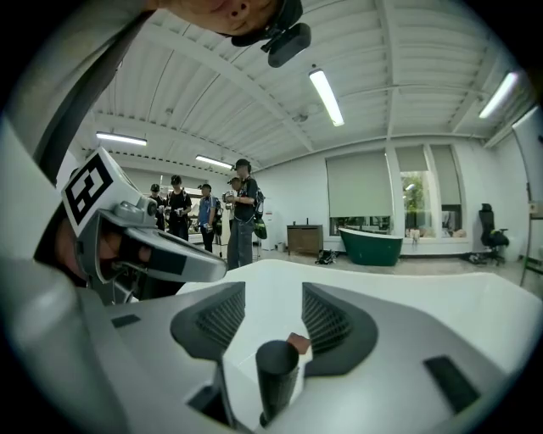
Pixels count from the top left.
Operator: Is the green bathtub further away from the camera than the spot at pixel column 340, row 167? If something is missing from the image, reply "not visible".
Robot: nope
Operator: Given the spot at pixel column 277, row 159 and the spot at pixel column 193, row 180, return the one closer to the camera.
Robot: Of the spot at pixel column 277, row 159 and the spot at pixel column 193, row 180, the shallower in depth is the spot at pixel column 277, row 159.
